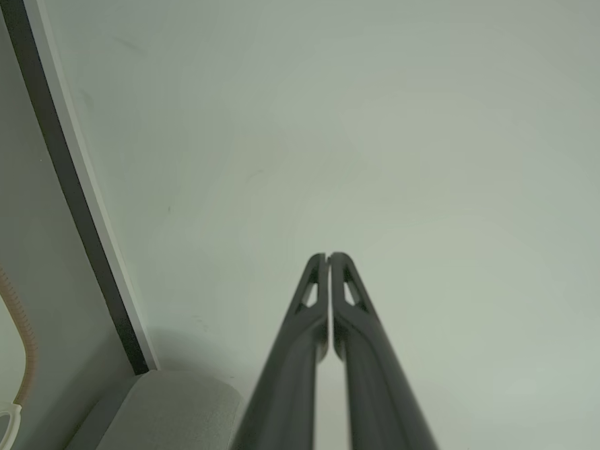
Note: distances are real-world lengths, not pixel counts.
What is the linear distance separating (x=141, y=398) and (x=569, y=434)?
119.9cm

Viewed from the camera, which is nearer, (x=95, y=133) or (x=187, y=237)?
(x=95, y=133)

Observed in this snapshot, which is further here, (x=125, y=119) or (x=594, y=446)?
(x=594, y=446)

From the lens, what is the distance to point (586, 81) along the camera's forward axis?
0.495 metres

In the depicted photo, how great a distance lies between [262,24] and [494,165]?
0.454 m

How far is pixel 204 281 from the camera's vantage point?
0.732 meters

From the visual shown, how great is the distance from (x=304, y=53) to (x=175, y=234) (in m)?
0.420

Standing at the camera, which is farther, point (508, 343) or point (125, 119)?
point (508, 343)

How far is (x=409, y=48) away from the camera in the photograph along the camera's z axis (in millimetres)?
502

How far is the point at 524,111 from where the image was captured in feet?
1.723

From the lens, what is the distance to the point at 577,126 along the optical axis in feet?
1.726

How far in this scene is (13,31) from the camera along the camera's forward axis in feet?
1.733

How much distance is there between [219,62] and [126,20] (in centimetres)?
15.0

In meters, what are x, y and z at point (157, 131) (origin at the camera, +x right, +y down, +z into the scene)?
(-0.248, -0.164, 0.590)

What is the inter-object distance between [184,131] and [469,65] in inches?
19.00

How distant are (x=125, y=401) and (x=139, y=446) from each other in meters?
0.112

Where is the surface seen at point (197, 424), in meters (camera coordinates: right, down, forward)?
(-0.193, 0.376, 0.611)

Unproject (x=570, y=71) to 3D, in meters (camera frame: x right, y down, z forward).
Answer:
(0.432, -0.247, 0.493)

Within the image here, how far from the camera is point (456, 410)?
87.4cm

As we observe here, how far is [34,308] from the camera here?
58.1cm

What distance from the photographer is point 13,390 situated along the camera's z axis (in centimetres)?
38.8

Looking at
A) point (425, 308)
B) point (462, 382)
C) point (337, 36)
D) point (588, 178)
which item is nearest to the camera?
point (337, 36)

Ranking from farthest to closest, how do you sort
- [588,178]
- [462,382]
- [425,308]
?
1. [462,382]
2. [425,308]
3. [588,178]
